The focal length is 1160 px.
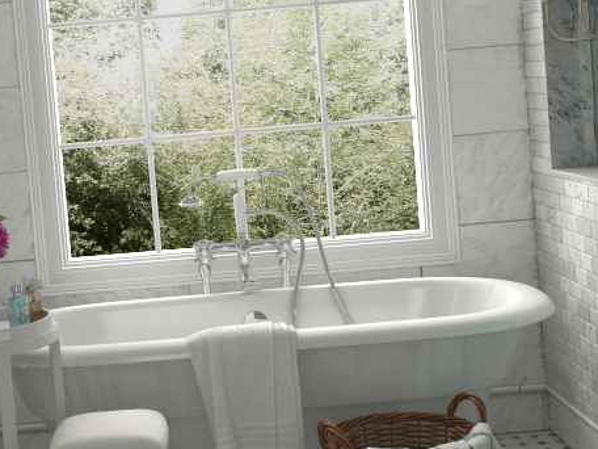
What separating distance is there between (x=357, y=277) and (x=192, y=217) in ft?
16.9

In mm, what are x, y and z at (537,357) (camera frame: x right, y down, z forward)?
(1019, 571, 5234)

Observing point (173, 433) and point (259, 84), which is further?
point (259, 84)

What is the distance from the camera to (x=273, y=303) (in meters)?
4.79

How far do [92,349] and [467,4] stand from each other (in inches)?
88.2

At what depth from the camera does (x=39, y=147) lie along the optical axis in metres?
4.90

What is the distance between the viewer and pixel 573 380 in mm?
4865

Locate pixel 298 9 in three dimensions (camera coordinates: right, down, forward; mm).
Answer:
(-5, -1847, 9995)

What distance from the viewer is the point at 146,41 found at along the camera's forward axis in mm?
9891

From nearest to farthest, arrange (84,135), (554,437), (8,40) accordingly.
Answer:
(8,40) → (554,437) → (84,135)

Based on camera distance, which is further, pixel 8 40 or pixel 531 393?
pixel 531 393

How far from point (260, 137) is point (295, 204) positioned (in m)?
0.66

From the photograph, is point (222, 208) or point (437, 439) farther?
point (222, 208)

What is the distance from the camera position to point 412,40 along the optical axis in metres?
5.02

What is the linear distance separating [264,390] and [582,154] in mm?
1766

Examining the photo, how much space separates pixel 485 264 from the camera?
516cm

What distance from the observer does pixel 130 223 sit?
33.0ft

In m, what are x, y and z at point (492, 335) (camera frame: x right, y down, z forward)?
(0.66, 0.38, 4.17)

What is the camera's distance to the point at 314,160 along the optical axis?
10172 mm

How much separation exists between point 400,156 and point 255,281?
5748mm

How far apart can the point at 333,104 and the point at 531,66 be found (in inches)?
205

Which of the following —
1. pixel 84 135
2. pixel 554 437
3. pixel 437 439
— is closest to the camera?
pixel 437 439

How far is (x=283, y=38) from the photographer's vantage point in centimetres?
1001
